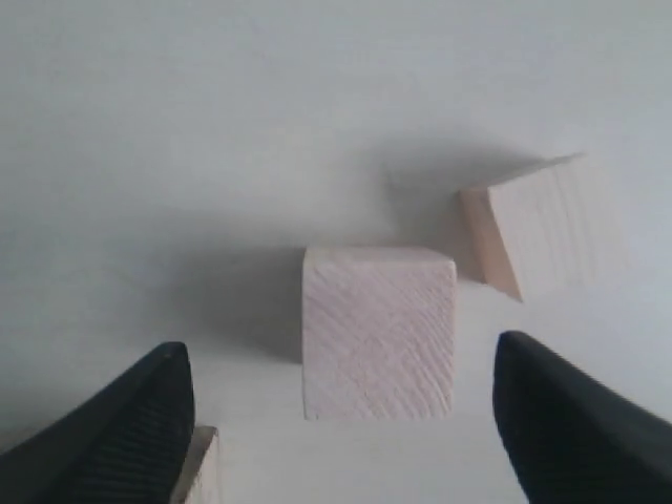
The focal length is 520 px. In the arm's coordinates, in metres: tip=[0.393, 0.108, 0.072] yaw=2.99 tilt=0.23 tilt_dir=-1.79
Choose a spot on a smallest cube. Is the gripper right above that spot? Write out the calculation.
Smallest cube: pixel (379, 303)
Spot straight below the gripper: (335, 322)
Error right in the image ≈ 0.014 m
Error up in the image ≈ 0.006 m
Image right, in the arm's axes = (cos(yaw), sin(yaw)) = (cos(2.99), sin(2.99)) = (-0.989, 0.151)
Image up, in the arm's axes = (-sin(yaw), cos(yaw)) = (-0.151, -0.989)
Move = error right · image right + error up · image up = 0.014 · (-0.989, 0.151) + 0.006 · (-0.151, -0.989) = (-0.015, -0.004) m
Target = tip + move = (0.393, 0.108) + (-0.015, -0.004) = (0.378, 0.104) m
Length of the move = √((-0.015)² + (-0.004)²) = 0.016 m
Lined up (within 0.02 m)? 0.016 < 0.02, so yes
